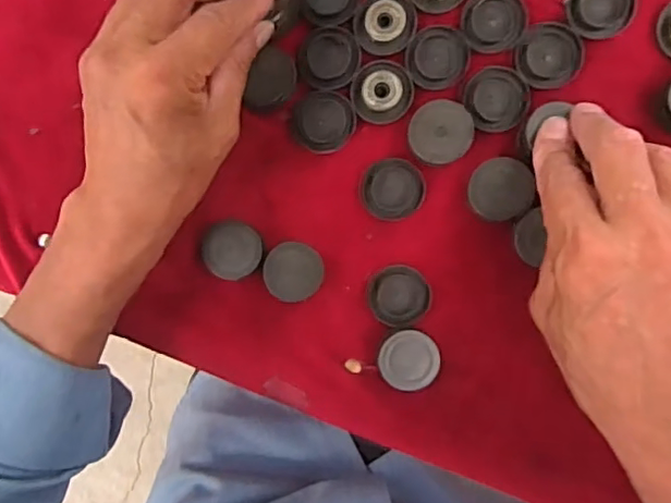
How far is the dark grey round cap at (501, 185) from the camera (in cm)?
33.2
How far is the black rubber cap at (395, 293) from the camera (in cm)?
34.5
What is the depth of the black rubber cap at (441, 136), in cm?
33.1
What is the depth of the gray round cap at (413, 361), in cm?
34.2
